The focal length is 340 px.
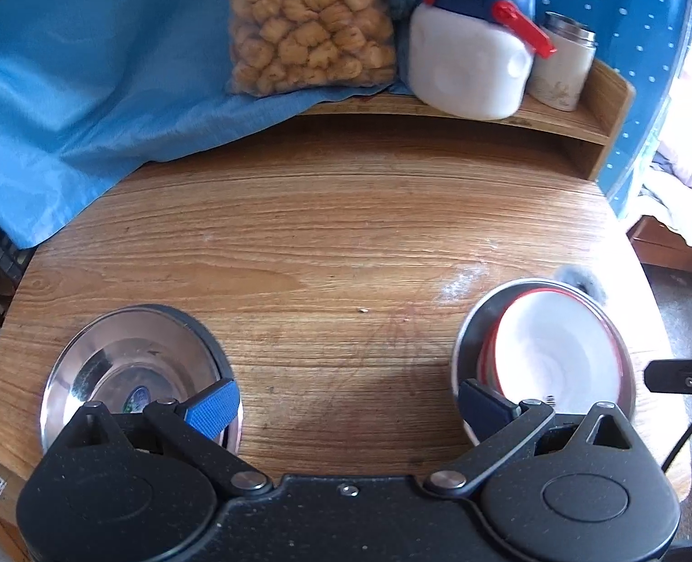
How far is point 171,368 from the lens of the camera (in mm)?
201

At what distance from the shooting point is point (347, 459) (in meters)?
0.182

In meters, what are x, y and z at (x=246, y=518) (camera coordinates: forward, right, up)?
(0.045, -0.017, -0.039)

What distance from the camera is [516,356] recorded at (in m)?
0.159

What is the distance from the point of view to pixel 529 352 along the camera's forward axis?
0.163m

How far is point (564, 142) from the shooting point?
0.356 m

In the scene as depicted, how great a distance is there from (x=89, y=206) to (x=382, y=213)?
36.2 centimetres

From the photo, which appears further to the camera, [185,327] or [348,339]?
[348,339]

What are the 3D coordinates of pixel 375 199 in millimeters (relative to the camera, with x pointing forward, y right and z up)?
(303, 26, 74)

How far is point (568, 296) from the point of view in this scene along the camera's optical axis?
6.54 inches

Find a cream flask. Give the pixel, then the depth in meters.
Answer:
(564, 69), 0.249 meters

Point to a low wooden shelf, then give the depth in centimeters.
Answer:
[573, 124], 27.5 centimeters

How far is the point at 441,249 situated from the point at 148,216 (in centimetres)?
29.2

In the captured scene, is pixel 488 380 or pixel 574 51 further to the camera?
pixel 574 51

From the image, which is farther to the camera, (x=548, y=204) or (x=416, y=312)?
(x=548, y=204)

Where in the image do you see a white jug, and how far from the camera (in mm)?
(468,69), 221 mm

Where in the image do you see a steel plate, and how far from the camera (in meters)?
[468,342], 0.169 meters

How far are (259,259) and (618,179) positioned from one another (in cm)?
50.9

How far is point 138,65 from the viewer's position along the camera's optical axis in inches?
11.44

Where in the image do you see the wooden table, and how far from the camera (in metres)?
[327, 242], 0.276 metres

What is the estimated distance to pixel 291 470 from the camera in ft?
0.587

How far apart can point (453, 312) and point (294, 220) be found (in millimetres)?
154
